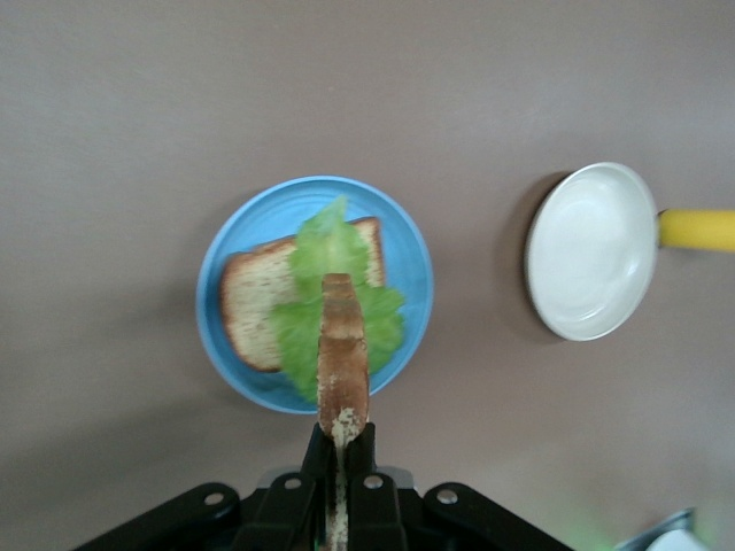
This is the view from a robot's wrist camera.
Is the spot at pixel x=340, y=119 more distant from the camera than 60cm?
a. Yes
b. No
b
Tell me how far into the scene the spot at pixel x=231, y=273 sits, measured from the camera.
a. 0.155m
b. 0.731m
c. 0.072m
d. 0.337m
d
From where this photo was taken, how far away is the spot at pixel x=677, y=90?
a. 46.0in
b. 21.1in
b
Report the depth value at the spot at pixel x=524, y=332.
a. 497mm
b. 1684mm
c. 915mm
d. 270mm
a
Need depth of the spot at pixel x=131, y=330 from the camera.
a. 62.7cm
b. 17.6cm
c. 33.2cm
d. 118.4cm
c
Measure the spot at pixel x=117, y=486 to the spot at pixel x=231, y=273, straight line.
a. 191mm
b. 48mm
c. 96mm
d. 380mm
a
